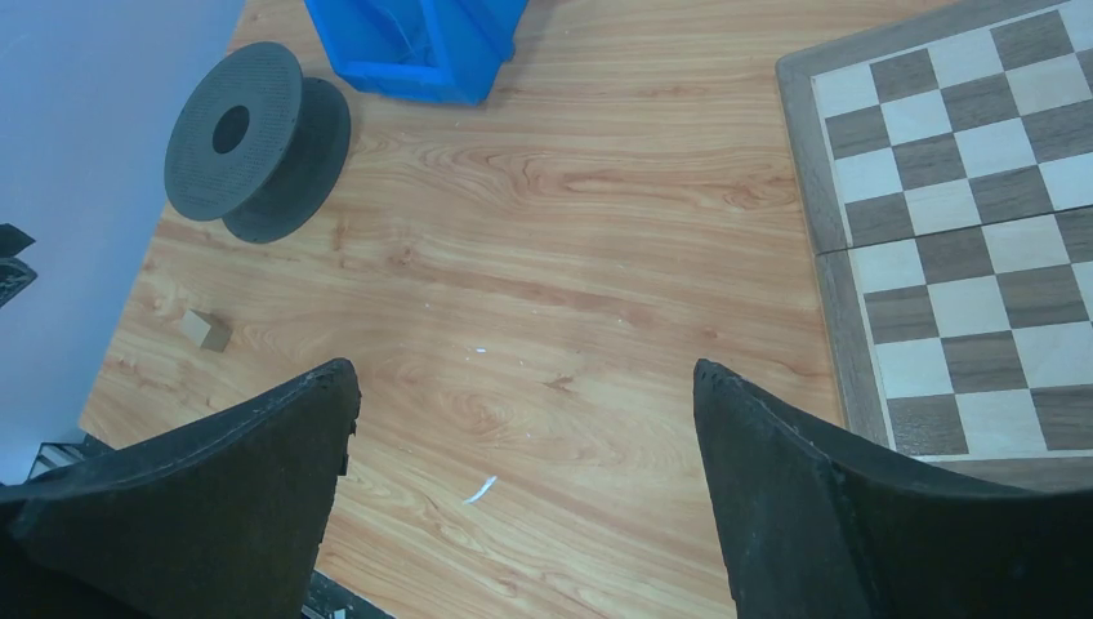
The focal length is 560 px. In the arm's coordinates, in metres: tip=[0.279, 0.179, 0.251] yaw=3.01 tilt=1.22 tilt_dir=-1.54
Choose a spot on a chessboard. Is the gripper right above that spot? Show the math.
Chessboard: at (938, 103)
Spot straight below the gripper: (689, 436)
Gap right in the image ≈ 0.166 m
Gap up in the image ≈ 0.181 m
Image right, in the arm's axes = (cos(yaw), sin(yaw)) = (cos(3.01), sin(3.01)) = (-0.991, 0.131)
Image up, in the arm's axes = (-sin(yaw), cos(yaw)) = (-0.131, -0.991)
Move = gap right × image right + gap up × image up = 0.166 × (-0.991, 0.131) + 0.181 × (-0.131, -0.991) = (-0.188, -0.158) m
Goal = tip + move = (0.279, 0.179) + (-0.188, -0.158) = (0.091, 0.021) m
Distance to move = √((-0.188)² + (-0.158)²) = 0.246 m
Lined up (within 0.02 m)? 0.246 ≥ 0.02, so no
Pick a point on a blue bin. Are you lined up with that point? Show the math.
Blue bin: at (445, 50)
Spot straight below the gripper: (689, 436)
Gap right in the image ≈ -0.150 m
Gap up in the image ≈ 0.298 m
Image right, in the arm's axes = (cos(yaw), sin(yaw)) = (cos(3.01), sin(3.01)) = (-0.991, 0.131)
Image up, in the arm's axes = (-sin(yaw), cos(yaw)) = (-0.131, -0.991)
Move = gap right × image right + gap up × image up = -0.150 × (-0.991, 0.131) + 0.298 × (-0.131, -0.991) = (0.110, -0.315) m
Goal = tip + move = (0.279, 0.179) + (0.110, -0.315) = (0.389, -0.136) m
Distance to move = √(0.110² + (-0.315)²) = 0.334 m
Lined up (within 0.02 m)? 0.334 ≥ 0.02, so no
